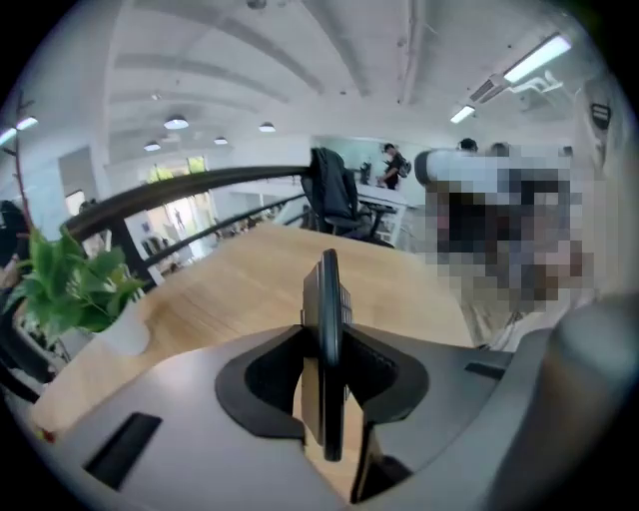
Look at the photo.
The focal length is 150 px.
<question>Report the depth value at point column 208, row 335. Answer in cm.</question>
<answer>~23.7 centimeters</answer>
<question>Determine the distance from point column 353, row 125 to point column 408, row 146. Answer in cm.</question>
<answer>~222.0 centimeters</answer>
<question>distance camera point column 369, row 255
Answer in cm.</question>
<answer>~51.7 centimeters</answer>
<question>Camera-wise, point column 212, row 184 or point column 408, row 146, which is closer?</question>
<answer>point column 212, row 184</answer>
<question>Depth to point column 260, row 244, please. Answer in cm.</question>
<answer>~54.5 centimeters</answer>
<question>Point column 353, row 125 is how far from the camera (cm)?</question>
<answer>~465.9 centimeters</answer>
